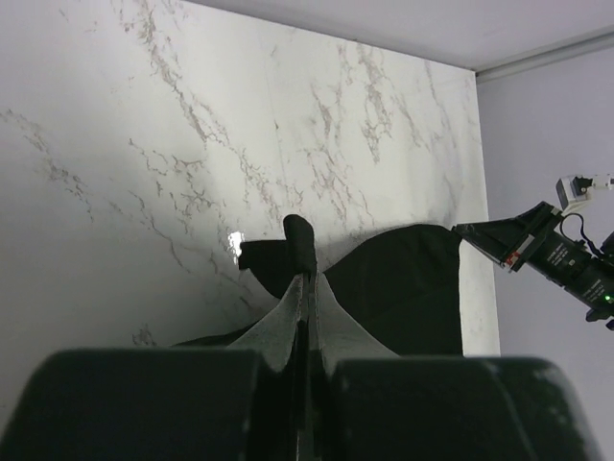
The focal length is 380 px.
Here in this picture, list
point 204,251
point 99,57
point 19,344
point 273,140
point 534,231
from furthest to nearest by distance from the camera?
point 534,231, point 273,140, point 204,251, point 99,57, point 19,344

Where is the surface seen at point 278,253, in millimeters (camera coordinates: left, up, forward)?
(30, -18, 331)

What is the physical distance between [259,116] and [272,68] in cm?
4.8

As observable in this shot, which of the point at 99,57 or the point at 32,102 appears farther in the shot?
the point at 99,57

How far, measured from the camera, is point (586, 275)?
458mm

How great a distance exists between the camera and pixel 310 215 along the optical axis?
363 millimetres

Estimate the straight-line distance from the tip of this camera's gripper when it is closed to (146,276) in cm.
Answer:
14.6

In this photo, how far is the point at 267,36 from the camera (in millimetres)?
326

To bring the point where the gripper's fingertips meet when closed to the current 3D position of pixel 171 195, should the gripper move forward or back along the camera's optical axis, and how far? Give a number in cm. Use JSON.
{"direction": "forward", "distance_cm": 11.2}

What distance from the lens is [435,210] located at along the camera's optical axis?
1.837 ft

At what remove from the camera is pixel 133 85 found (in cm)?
24.3

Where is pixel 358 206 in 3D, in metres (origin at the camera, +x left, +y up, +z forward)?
(-0.051, 0.028, 0.419)

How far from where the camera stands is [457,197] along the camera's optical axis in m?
0.617

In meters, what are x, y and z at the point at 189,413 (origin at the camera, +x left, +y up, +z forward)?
(0.010, -0.015, 0.030)

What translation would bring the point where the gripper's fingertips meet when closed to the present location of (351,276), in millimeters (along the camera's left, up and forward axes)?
(-43, -28, 245)

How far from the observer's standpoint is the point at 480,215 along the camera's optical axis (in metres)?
0.695

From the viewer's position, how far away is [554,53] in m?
0.638

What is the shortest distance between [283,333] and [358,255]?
325 millimetres

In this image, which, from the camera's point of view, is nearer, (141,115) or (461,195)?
(141,115)

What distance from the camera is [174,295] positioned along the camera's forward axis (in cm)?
26.2

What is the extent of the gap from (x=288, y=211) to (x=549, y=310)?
0.665 m

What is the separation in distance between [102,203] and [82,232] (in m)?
0.021

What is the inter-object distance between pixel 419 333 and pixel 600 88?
51.7cm

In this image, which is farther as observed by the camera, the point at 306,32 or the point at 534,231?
the point at 534,231

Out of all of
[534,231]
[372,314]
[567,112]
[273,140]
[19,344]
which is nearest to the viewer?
[19,344]

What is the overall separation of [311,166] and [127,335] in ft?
0.709

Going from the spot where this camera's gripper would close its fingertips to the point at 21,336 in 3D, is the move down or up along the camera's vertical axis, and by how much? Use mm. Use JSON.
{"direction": "down", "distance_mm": 37}
